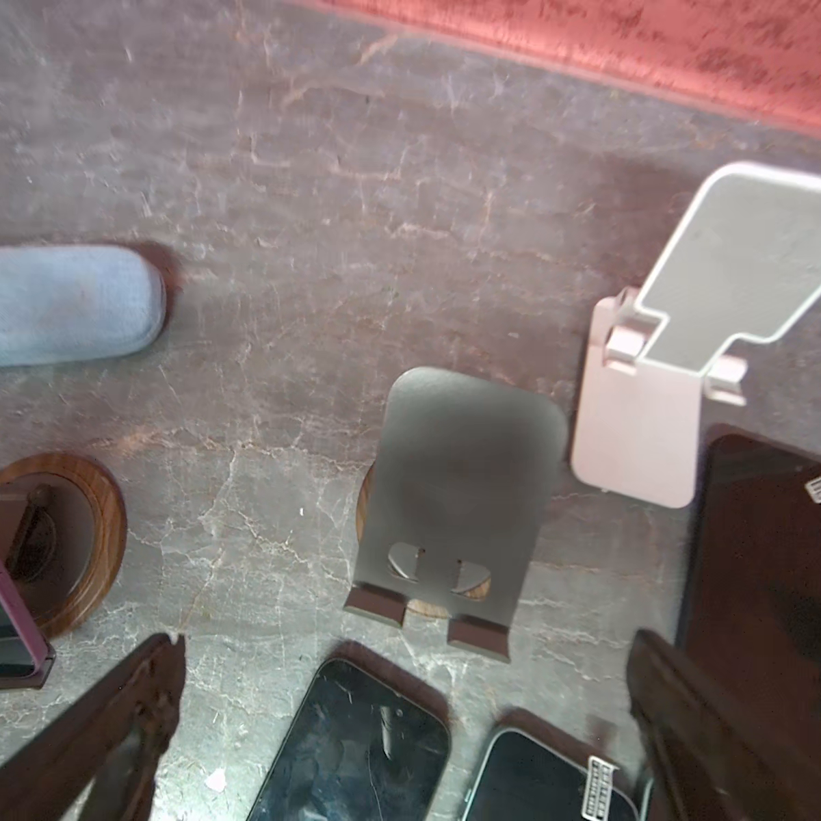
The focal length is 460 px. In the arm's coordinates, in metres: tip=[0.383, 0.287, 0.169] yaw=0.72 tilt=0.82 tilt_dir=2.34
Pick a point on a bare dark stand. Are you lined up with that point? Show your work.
Bare dark stand: pixel (463, 490)
Going straight down, the gripper lands at: (401, 623)
Error right in the picture: about 0.024 m
Error up in the picture: about 0.046 m
Picture right, in the arm's axes = (cos(yaw), sin(yaw)) = (cos(0.72), sin(0.72)) = (0.752, 0.659)
Picture up, in the arm's axes = (-sin(yaw), cos(yaw)) = (-0.659, 0.752)
Move = error right * picture right + error up * picture up = 0.024 * (0.752, 0.659) + 0.046 * (-0.659, 0.752) = (-0.012, 0.050) m
Goal = tip + move = (0.383, 0.287) + (-0.012, 0.050) = (0.371, 0.337) m
Length of the move = sqrt((-0.012)^2 + 0.050^2) = 0.051 m
Lined up (within 0.02 m)? 0.051 >= 0.02, so no
